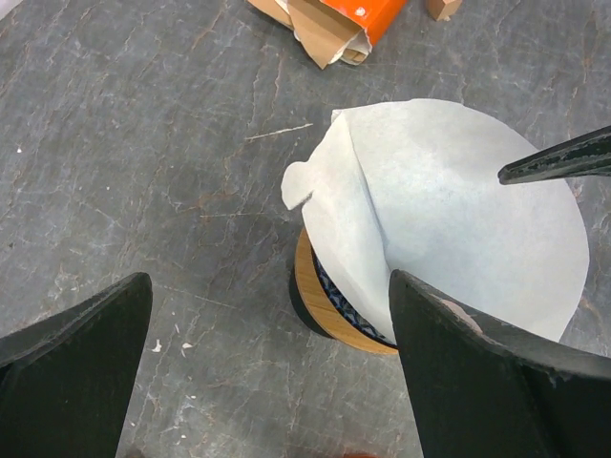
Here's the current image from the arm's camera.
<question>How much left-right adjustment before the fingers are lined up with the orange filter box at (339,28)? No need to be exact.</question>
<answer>Right by 7 cm.</answer>
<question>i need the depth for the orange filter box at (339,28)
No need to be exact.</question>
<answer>39 cm.</answer>
